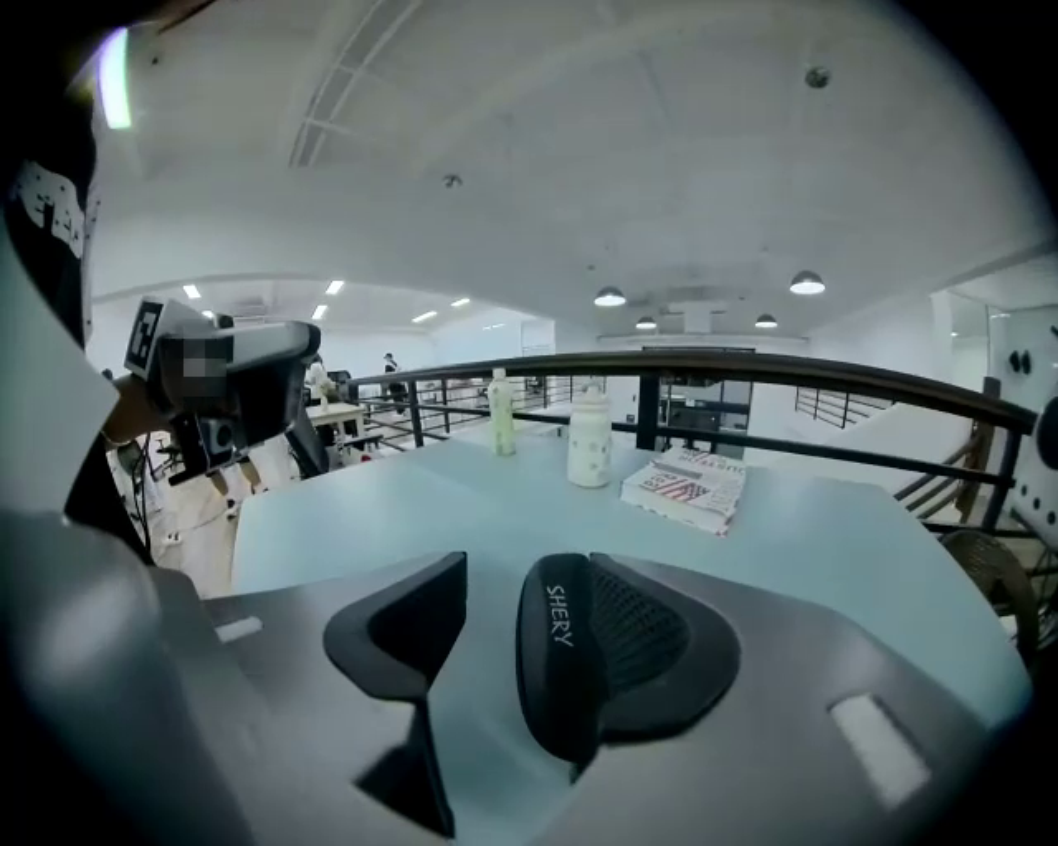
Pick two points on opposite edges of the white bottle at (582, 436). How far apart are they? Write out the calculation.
Actual size ~ 7.6 cm
Opposite edges: (567, 436), (610, 436)
Size in the image = 610 - 567 = 43 px
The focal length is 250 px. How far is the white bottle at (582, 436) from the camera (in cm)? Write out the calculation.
Distance = focal length * actual size / size in the image = 250 * 7.6 / 43 = 44.2 cm
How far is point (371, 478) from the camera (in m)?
0.515
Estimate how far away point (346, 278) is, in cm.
234.6
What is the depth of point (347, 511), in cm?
37.6
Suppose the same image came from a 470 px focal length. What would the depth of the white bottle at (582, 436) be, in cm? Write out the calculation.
Distance = focal length * actual size / size in the image = 470 * 7.6 / 43 = 83.1 cm
